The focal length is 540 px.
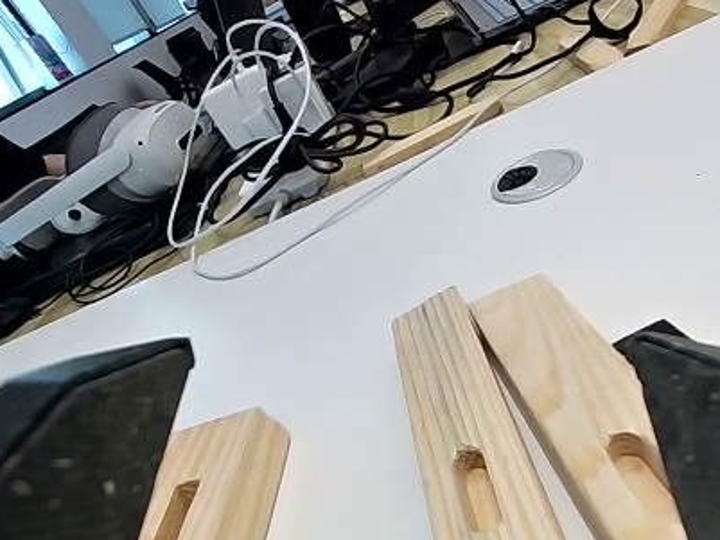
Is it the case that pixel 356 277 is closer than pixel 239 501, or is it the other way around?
pixel 239 501

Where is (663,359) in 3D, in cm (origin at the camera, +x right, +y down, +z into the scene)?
(4.9, 1.4, 8.3)

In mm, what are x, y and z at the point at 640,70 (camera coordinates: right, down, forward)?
(199, -141, 385)

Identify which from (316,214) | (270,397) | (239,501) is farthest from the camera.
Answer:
(316,214)

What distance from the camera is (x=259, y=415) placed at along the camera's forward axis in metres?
0.243

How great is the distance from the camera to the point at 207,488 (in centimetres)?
21.3

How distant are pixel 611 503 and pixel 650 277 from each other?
0.393 ft

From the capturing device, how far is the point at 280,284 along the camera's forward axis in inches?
15.29

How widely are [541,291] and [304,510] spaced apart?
13.2cm

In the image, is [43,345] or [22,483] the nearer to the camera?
[22,483]

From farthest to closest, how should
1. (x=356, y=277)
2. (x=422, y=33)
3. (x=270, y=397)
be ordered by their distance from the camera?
(x=422, y=33) → (x=356, y=277) → (x=270, y=397)

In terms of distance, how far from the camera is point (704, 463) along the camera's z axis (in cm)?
7.1

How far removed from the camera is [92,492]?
0.072m

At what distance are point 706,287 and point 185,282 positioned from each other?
1.287 feet

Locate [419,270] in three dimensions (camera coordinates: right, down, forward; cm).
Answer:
(3.5, 0.0, 31.7)

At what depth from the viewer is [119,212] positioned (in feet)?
2.225

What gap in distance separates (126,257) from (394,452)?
498 mm

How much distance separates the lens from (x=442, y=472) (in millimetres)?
170

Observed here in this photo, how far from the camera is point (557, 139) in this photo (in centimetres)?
36.2

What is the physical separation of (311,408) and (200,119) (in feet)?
1.776

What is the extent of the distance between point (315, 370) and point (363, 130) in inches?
11.47

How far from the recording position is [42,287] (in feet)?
2.218

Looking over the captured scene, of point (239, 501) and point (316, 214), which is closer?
point (239, 501)
